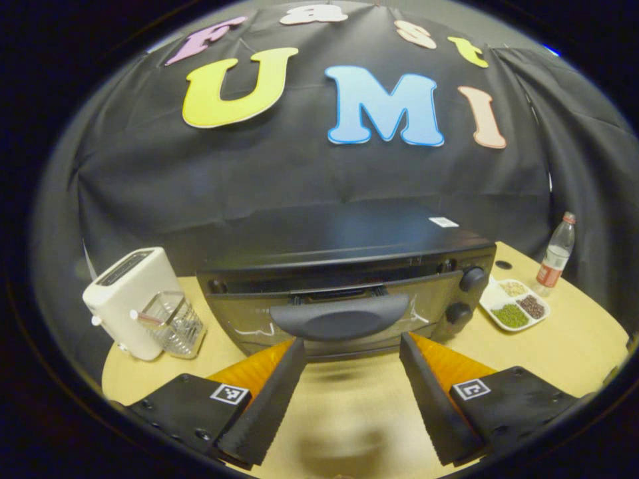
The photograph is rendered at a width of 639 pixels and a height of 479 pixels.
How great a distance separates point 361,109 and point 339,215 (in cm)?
39.8

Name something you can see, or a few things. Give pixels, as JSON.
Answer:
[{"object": "oven door", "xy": [345, 319]}]

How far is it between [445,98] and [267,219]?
2.387ft

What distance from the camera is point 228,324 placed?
230mm

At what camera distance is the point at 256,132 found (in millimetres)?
470

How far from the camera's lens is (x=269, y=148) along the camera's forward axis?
49.2 centimetres

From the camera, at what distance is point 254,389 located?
0.07m

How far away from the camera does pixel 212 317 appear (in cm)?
40.4

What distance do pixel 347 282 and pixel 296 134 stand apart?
1.516ft

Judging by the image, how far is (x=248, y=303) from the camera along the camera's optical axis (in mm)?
209

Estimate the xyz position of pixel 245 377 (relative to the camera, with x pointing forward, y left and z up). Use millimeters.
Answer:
(83, 41, -79)

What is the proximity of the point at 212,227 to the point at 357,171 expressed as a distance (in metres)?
0.43

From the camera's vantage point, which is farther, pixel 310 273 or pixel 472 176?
pixel 472 176

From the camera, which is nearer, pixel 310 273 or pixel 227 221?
pixel 310 273

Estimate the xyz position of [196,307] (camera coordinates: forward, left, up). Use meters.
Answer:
(0.436, 0.308, -0.182)

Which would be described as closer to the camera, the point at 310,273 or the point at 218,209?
the point at 310,273

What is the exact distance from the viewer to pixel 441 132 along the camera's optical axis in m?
0.51

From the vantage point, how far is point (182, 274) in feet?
1.89
